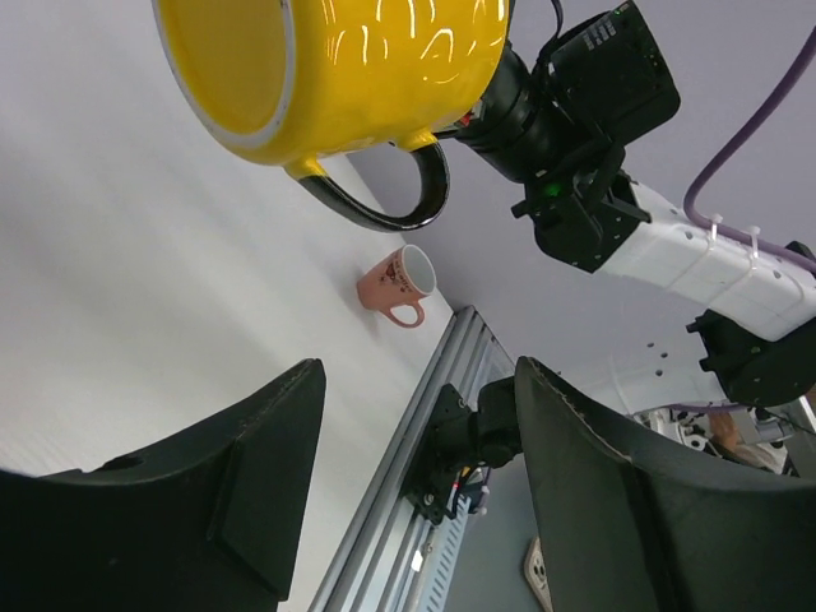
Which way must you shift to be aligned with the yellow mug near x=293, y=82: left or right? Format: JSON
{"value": "left"}

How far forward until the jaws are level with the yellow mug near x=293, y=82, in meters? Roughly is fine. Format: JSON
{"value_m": 0.05}

